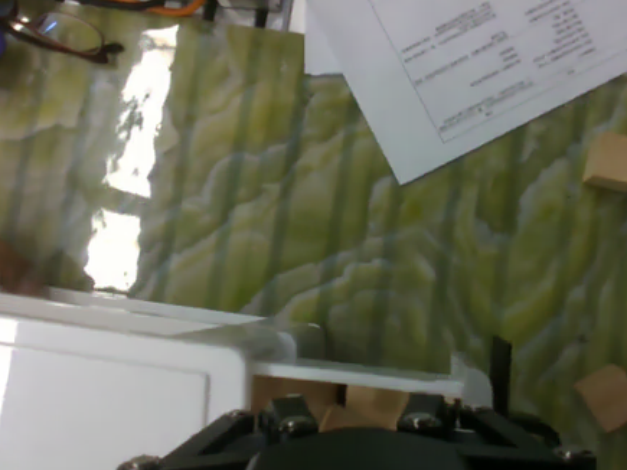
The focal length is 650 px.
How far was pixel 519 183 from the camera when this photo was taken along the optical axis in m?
0.435

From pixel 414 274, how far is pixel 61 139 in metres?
0.281

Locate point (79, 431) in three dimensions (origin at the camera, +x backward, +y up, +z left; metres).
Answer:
(-0.283, -0.082, 0.096)

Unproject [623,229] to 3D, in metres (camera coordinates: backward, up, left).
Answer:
(-0.419, 0.003, -0.206)

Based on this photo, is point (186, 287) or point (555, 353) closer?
point (555, 353)

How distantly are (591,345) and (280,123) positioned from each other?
10.36 inches

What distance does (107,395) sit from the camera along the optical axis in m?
0.277

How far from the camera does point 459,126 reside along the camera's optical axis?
44.6 centimetres

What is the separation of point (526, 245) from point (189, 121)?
0.844 ft

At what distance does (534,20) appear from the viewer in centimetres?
44.2

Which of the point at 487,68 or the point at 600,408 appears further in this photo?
the point at 487,68

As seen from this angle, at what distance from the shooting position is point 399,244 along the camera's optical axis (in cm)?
44.8

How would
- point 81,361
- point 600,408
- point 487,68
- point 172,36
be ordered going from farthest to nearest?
point 172,36 > point 487,68 > point 600,408 > point 81,361

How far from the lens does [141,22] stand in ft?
1.638

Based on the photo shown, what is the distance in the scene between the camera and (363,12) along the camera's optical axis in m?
0.466

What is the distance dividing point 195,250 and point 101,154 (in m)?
0.102

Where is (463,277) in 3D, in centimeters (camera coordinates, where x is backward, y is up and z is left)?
(-43.7, -2.9, -10.2)

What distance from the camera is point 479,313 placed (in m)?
0.433

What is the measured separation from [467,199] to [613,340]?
5.23 inches

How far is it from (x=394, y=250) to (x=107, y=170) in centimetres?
22.0

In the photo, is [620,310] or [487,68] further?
[487,68]

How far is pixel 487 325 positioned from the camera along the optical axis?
43.1cm

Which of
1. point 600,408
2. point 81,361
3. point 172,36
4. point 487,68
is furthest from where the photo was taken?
point 172,36
